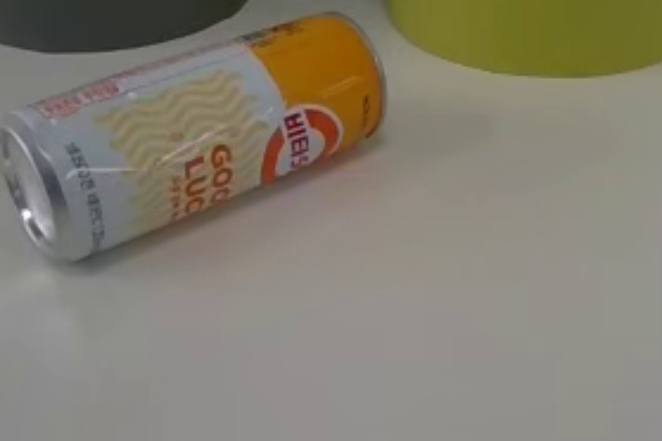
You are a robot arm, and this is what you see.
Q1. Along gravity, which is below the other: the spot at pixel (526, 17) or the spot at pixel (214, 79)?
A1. the spot at pixel (526, 17)

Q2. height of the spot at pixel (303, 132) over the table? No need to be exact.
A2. 3 cm

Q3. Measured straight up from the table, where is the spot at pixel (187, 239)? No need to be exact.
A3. 0 cm

